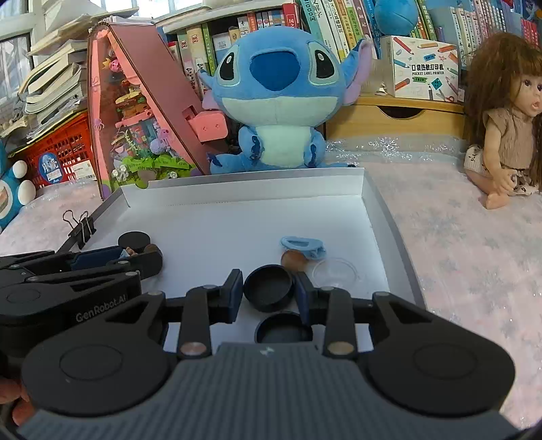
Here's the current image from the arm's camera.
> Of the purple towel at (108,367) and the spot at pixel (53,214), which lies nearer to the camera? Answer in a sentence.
This image doesn't seem to have a purple towel in it.
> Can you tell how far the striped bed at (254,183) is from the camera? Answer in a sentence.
I don't see any striped bed in this image.
